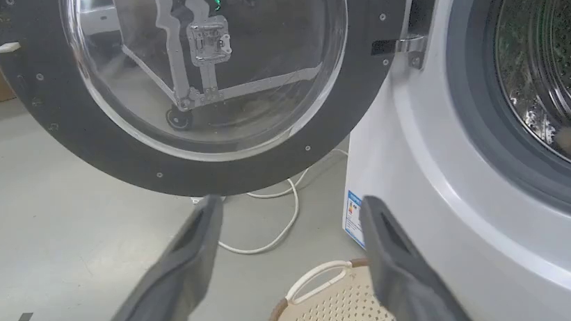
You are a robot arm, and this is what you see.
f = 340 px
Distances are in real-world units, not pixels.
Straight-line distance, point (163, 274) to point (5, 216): one hundred eight centimetres.
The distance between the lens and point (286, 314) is forty-six centimetres.
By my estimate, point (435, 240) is fifty-one centimetres from the camera.
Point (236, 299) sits sixty-four centimetres from the camera.
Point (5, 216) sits eighty-seven centimetres from the camera.
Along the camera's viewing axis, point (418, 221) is fifty-three centimetres out.
